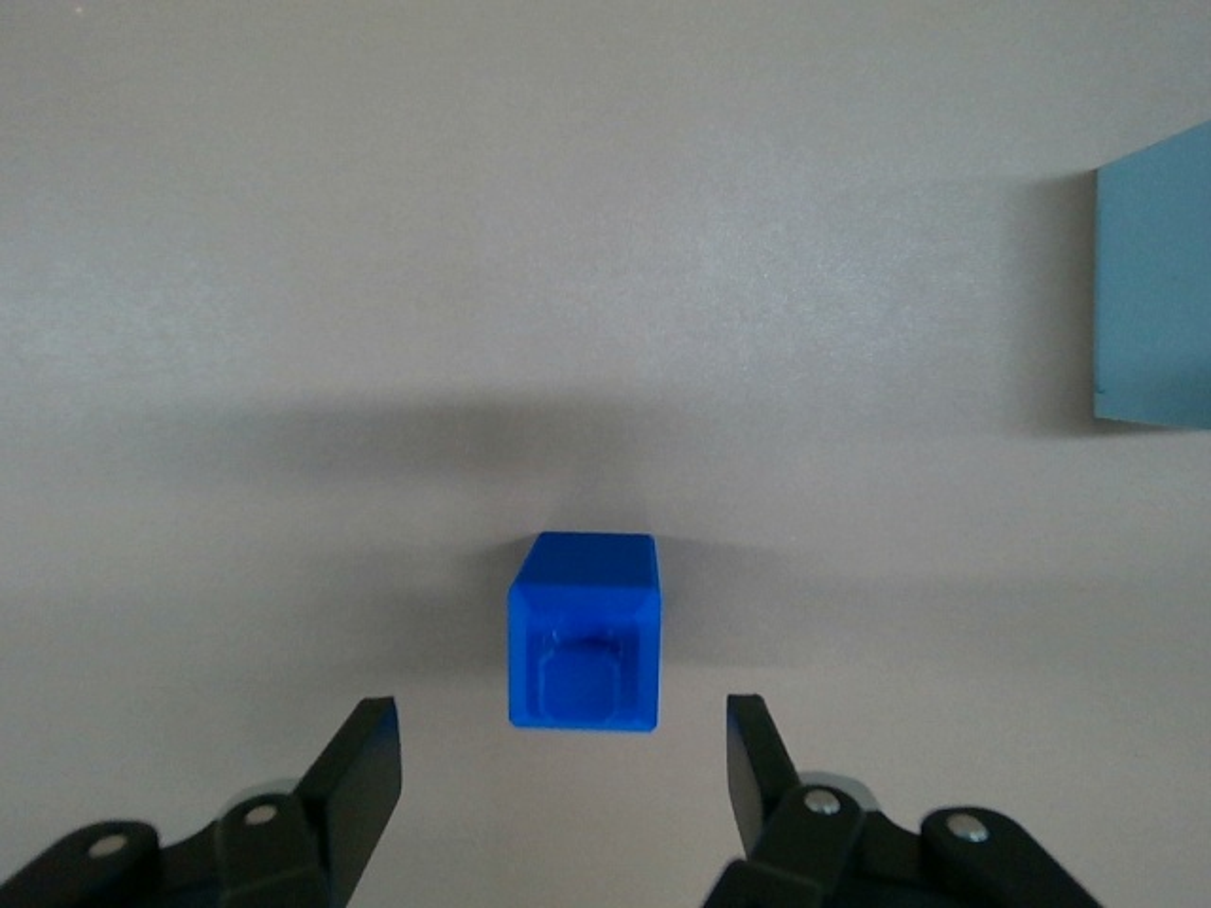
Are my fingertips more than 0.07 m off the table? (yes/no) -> yes
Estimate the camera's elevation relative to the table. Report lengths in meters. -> ~0.274 m
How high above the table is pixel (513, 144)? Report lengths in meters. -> ~0.000 m
